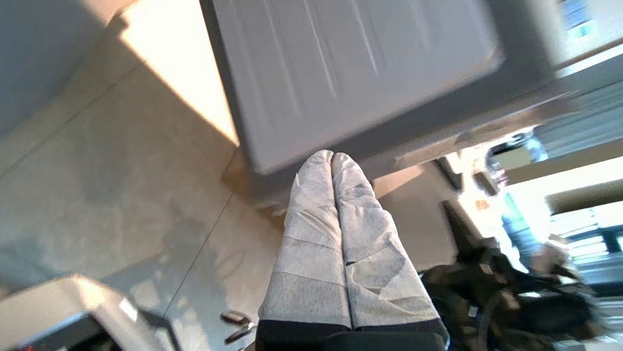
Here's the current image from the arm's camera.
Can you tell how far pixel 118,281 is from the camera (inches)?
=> 40.9 in
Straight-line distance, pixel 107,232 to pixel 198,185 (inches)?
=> 13.9 in
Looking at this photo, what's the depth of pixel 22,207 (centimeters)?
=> 94.4 cm
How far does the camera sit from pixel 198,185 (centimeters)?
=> 132.2 cm
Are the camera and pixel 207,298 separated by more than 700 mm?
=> Yes
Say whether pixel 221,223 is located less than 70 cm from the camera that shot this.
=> No
